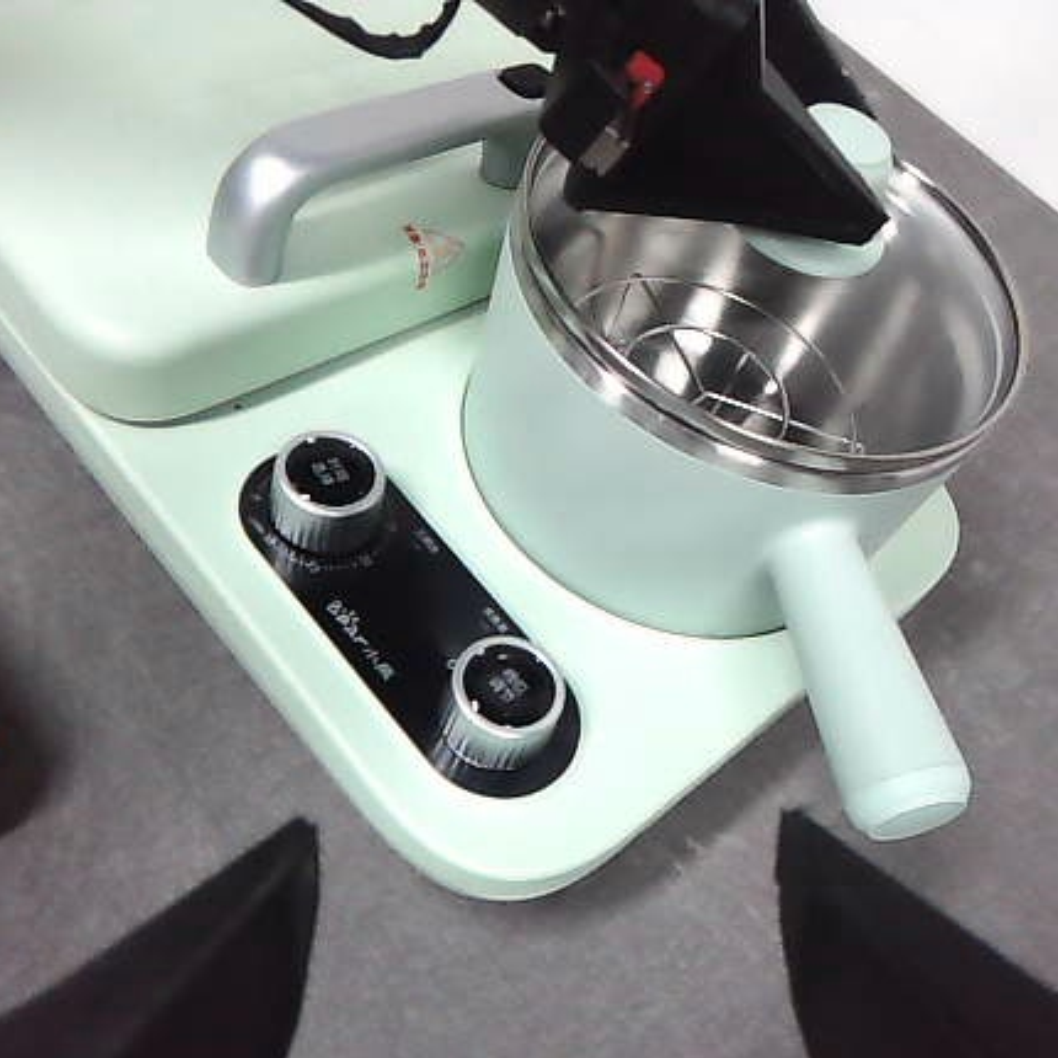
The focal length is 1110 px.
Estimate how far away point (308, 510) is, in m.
0.32
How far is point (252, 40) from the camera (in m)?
0.41
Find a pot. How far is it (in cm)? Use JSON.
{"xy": [638, 449], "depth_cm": 29.7}
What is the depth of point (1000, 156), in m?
0.69
